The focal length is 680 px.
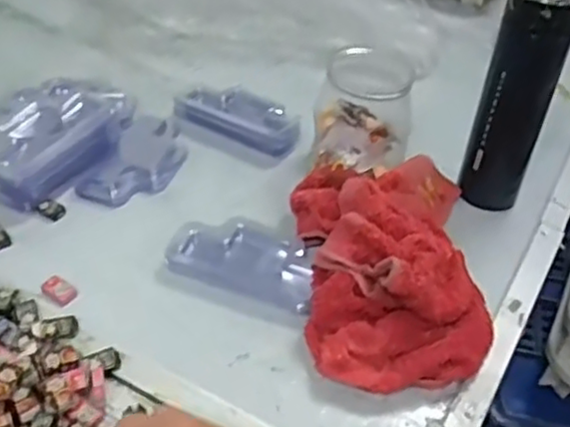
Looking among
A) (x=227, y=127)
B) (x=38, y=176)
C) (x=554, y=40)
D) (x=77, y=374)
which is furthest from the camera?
(x=227, y=127)

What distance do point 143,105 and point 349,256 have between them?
1.143 ft

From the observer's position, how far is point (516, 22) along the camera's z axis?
1.902 feet

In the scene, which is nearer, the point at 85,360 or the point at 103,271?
the point at 85,360

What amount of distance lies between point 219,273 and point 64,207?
16.5 cm

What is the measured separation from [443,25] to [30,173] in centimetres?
54.4

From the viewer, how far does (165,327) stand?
1.828 feet

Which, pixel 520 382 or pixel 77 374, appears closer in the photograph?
pixel 77 374

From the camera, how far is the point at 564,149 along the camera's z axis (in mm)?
764

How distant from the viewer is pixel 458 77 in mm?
863

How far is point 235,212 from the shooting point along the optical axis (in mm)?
649

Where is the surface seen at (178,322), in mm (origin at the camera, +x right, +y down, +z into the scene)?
(-87, 89, 561)

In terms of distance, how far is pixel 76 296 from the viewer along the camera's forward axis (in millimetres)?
566

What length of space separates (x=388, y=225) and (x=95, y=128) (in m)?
0.323

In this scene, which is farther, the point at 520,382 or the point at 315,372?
the point at 520,382

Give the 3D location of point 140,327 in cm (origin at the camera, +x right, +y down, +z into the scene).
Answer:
(-11.6, 9.2, 55.5)

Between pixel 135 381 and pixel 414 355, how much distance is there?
0.697 ft

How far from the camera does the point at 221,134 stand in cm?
73.2

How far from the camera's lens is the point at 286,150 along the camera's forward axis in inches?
28.08

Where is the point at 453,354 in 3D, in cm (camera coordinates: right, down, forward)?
(12.8, 10.7, 51.3)

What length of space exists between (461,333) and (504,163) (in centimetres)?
21.4

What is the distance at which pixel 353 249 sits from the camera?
1.796 ft

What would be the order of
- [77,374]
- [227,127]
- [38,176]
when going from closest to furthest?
[77,374] < [38,176] < [227,127]
